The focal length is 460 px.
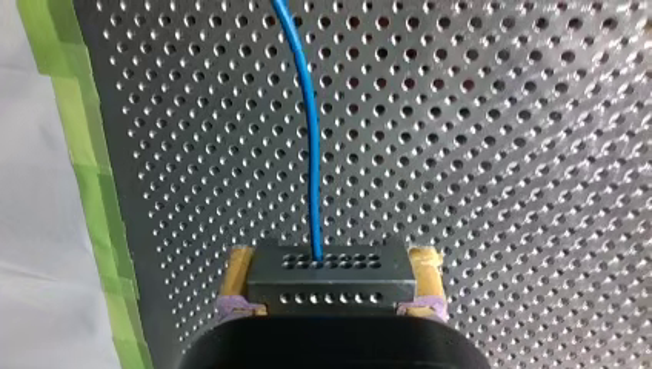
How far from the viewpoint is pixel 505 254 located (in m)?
0.38

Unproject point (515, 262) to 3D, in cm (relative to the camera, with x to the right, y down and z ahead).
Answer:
(15.6, 5.4, 38.5)

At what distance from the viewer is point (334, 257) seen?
118 millimetres

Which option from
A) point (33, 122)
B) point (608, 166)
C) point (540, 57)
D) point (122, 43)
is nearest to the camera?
point (540, 57)

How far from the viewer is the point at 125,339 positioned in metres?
0.54

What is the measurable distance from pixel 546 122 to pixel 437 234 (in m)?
0.12

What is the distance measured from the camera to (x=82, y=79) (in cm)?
38.1

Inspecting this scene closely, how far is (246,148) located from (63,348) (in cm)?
39.7

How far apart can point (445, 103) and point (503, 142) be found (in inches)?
2.03

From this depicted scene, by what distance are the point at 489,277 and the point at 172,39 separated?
12.60 inches

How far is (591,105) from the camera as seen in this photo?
313mm

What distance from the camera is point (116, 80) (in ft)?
1.23

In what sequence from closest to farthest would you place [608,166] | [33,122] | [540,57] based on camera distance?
[540,57], [608,166], [33,122]

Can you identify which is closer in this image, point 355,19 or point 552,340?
point 355,19

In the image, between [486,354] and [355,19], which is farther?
[486,354]

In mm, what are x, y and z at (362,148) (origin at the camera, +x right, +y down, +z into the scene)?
(27, -39, 363)

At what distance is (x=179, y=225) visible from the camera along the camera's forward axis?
437 mm

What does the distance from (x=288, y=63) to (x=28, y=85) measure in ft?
0.77

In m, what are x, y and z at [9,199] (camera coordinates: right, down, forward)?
(-0.326, 0.002, 0.475)

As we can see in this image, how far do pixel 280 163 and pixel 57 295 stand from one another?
33.9 cm

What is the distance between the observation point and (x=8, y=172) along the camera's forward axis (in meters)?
0.46

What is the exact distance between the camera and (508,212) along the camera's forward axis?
1.205ft

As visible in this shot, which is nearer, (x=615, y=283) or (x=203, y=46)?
(x=203, y=46)
